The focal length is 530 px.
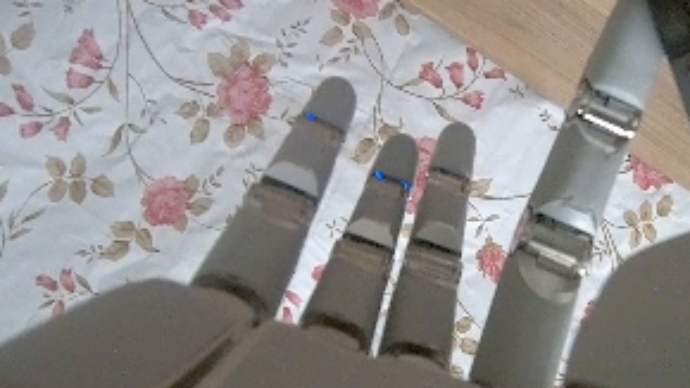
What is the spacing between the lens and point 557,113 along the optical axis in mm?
558

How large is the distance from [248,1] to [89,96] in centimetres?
17.9

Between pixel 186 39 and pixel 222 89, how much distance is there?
58mm

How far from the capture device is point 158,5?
0.610 meters

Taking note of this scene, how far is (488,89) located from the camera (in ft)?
1.861

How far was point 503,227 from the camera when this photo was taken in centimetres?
55.2

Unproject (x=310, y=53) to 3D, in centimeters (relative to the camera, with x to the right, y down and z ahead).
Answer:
(-3.0, -13.6, 59.7)

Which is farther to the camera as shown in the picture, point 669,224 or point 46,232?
point 46,232

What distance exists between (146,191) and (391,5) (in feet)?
1.013

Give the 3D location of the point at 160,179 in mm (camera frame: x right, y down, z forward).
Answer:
(-176, -10, 589)

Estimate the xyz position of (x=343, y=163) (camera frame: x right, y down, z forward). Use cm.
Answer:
(0.3, -2.8, 57.1)

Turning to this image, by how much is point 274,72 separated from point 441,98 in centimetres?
17.6

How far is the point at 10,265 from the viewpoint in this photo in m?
0.587

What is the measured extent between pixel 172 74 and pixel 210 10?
0.241ft

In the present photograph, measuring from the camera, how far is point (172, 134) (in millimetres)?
595

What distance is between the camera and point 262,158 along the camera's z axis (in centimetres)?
58.1

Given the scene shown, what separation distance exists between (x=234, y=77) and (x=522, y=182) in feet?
1.047

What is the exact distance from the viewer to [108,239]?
584 millimetres

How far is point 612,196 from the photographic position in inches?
21.40
